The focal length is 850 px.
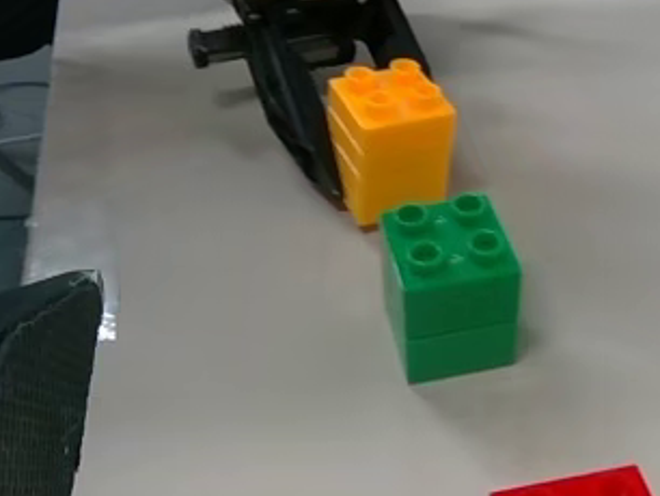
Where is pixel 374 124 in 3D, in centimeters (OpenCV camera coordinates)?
(1.3, -3.6, 24.9)

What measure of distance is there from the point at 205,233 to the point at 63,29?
0.17 meters

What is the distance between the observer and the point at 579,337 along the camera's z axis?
0.792 feet

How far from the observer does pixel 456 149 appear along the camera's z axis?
1.003ft

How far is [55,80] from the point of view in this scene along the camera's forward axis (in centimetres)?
36.5

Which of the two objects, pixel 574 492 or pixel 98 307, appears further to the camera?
pixel 574 492

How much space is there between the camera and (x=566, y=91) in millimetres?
324

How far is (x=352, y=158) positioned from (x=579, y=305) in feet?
0.26

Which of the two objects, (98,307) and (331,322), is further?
(331,322)

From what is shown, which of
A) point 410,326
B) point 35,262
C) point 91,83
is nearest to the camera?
point 410,326

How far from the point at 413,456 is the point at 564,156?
129 millimetres

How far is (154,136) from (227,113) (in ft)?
0.10

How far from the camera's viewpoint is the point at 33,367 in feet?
0.26

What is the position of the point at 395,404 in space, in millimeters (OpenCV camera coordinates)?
(18, 42, 232)

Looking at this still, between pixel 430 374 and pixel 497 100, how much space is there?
0.14 meters

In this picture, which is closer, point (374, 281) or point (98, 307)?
point (98, 307)

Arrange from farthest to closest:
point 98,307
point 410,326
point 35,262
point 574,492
point 35,262 → point 410,326 → point 574,492 → point 98,307

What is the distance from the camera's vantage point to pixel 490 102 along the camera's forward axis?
32.5 cm

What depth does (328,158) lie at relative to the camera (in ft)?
0.92

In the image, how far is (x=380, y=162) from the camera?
0.842 feet

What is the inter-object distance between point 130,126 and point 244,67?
0.184ft

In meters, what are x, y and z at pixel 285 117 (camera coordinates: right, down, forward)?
(-0.015, -0.045, 0.289)

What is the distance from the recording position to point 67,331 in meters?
0.09
